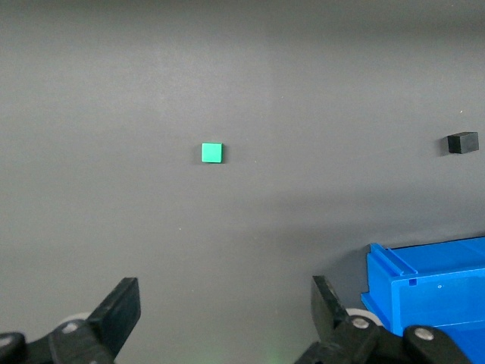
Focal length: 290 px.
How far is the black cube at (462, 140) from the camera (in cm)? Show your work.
True span ~ 3.8 cm
Opposite edges: (462, 133), (464, 152)
Span in the image = sqrt((464 - 462)**2 + (152 - 133)**2) = 19 px
Distance = focal length * true span / span in the image = 290 * 3.8 / 19 = 58.0 cm
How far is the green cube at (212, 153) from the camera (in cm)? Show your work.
True span ~ 3.7 cm
Opposite edges: (212, 142), (212, 162)
Span in the image = 162 - 142 = 20 px
Distance = focal length * true span / span in the image = 290 * 3.7 / 20 = 53.6 cm
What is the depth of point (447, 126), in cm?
57.9
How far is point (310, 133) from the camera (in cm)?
58.1
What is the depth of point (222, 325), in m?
0.67
